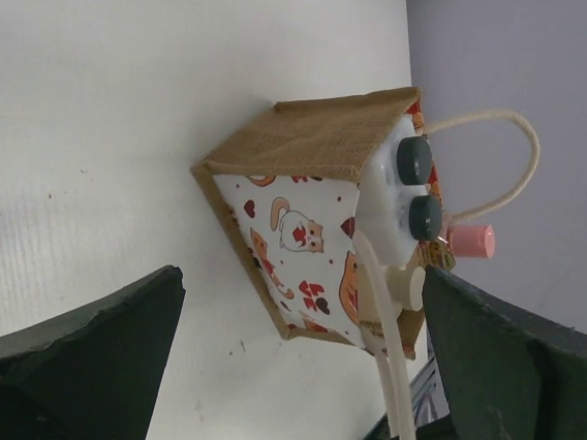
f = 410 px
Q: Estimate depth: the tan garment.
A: Not in this picture
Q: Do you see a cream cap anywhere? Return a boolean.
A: True
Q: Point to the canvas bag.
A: (308, 147)
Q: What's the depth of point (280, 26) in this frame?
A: 0.445 metres
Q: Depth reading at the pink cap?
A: 0.356 metres
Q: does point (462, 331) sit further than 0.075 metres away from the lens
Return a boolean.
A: True
